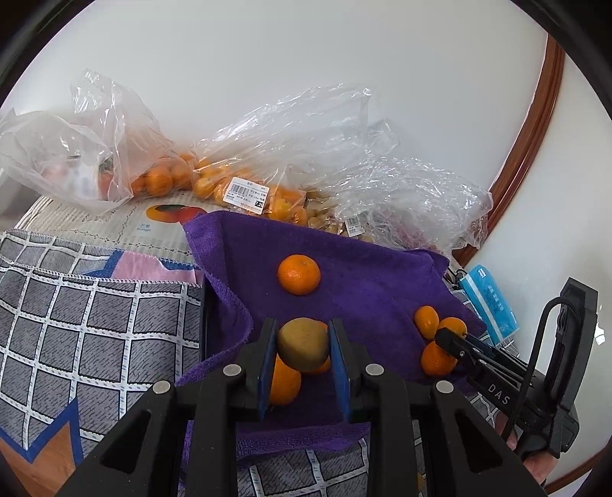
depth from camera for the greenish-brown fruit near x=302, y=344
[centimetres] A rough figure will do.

10 centimetres, roughly.

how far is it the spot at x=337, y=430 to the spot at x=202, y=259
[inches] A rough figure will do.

roughly 6 inches

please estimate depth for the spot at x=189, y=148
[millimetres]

The spot at x=189, y=148 sits about 294 millimetres away.

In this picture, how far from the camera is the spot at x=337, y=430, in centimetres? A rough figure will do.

11 centimetres, roughly.

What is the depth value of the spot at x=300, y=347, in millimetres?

It's roughly 101 millimetres from the lens.

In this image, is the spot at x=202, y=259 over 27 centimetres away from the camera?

no

